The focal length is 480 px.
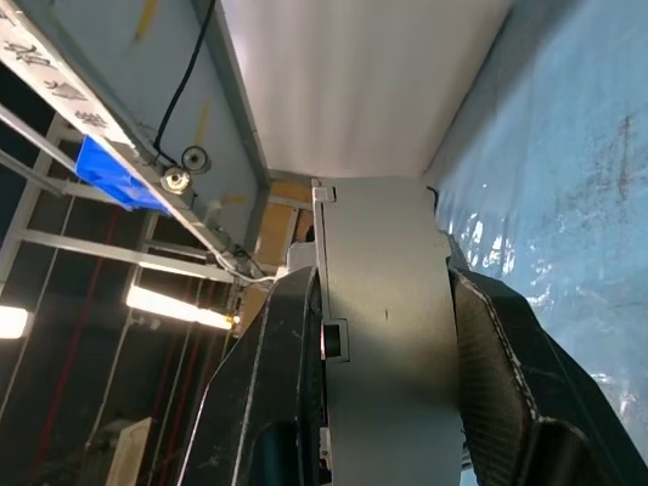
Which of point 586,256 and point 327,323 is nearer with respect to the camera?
point 327,323

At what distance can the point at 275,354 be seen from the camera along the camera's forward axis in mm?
69

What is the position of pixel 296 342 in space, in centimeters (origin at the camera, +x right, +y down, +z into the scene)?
(-0.4, 1.4, 7.0)

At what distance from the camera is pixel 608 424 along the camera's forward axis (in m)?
0.06

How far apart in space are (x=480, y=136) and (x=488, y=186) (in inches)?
5.75

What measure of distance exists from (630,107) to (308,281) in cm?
29.2

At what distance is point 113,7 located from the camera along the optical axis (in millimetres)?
484

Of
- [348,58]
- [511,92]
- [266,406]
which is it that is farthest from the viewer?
[348,58]

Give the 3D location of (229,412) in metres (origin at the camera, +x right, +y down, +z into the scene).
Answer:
(-0.012, 0.022, 0.063)

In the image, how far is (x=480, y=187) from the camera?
0.62m

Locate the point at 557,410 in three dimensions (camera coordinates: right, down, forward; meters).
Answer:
(0.029, 0.021, 0.060)

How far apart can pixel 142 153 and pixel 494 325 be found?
0.56 m

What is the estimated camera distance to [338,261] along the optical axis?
0.09 meters

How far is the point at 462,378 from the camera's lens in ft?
0.27

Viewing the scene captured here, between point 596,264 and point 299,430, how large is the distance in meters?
0.28

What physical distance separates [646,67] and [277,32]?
2.374 ft

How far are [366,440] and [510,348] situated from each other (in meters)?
0.03

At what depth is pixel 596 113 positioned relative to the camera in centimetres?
33.4

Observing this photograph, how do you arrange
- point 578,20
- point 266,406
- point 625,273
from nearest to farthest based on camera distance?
point 266,406 → point 625,273 → point 578,20

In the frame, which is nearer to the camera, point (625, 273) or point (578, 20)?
point (625, 273)

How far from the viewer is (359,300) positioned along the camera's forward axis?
0.288ft

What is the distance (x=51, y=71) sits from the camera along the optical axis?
15.58 inches

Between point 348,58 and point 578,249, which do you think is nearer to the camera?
point 578,249
